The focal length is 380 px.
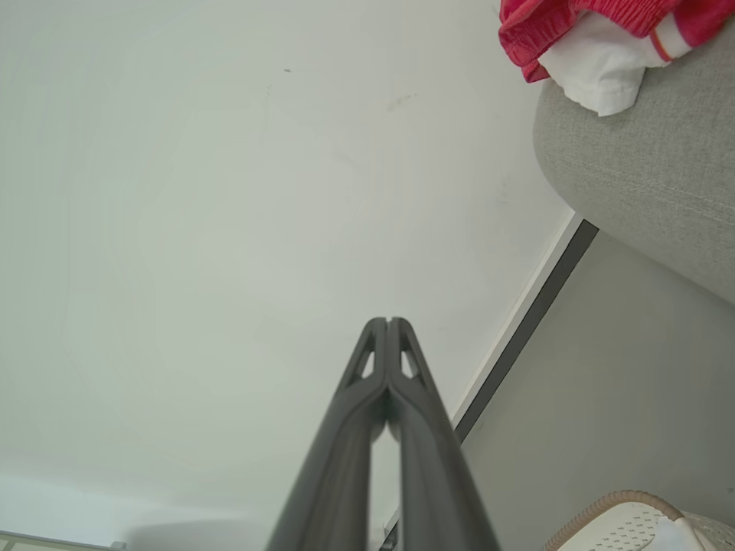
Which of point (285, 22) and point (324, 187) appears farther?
point (324, 187)

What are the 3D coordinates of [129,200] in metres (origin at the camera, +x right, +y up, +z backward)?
(-0.378, 0.118, -0.621)

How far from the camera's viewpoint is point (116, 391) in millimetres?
774

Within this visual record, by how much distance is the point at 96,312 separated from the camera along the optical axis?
697mm

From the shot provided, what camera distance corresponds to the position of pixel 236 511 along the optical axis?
0.962 metres

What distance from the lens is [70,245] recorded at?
64.4 cm

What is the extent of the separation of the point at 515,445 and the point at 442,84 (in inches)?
26.74

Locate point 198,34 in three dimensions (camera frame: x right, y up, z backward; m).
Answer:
(-0.229, 0.327, -0.535)

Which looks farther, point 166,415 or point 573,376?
point 166,415

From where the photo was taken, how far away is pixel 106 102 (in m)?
0.562

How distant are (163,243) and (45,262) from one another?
0.668ft

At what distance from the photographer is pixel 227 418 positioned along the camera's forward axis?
2.701 ft

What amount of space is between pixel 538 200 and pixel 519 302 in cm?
20.5

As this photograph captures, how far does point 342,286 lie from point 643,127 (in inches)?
21.23

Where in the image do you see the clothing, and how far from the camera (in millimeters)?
(593, 37), 226 millimeters

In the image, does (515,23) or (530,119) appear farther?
(530,119)

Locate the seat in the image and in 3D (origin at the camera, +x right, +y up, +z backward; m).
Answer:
[732, 167], at (0.177, 0.053, -0.167)

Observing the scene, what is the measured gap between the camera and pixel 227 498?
939mm

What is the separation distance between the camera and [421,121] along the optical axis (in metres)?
0.593
